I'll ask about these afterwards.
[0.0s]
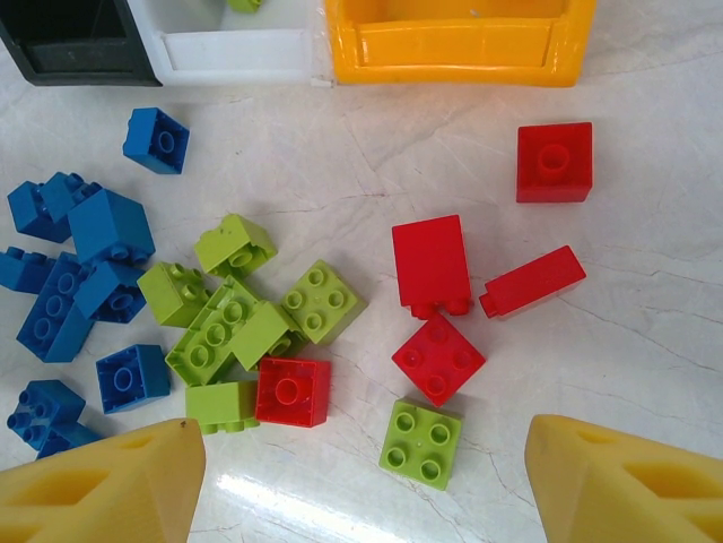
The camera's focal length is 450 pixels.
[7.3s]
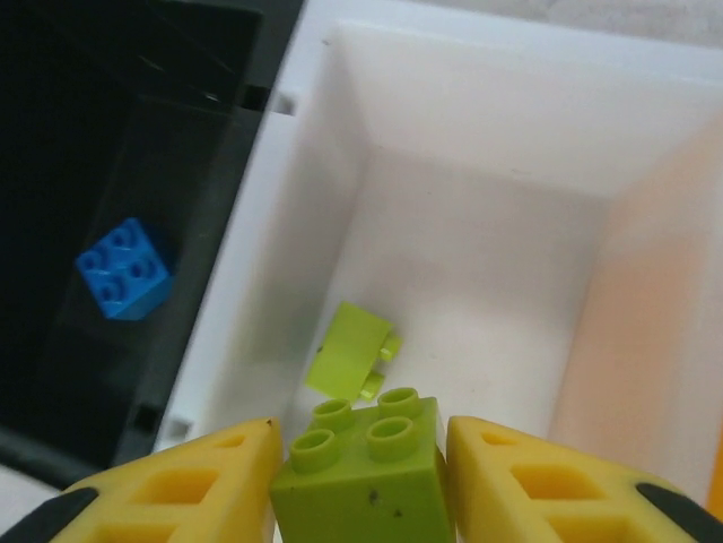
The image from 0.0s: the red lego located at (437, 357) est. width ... 1.2 inches
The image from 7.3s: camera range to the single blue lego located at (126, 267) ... 7.0 inches
